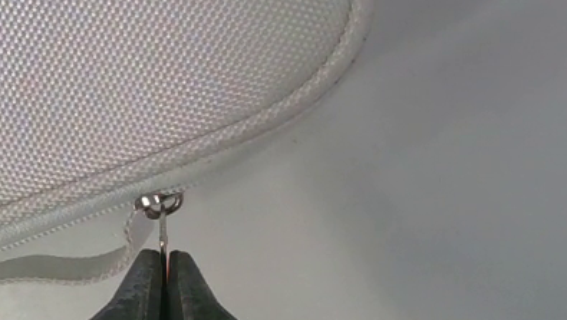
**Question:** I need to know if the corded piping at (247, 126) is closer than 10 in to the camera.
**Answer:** yes

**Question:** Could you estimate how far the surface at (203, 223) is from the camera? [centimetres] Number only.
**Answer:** 23.3

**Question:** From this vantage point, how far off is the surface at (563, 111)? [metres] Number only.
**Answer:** 0.246

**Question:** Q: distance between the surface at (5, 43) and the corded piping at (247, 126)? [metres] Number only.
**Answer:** 0.060

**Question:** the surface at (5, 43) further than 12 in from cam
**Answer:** no

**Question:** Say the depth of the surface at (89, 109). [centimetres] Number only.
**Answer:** 13.9

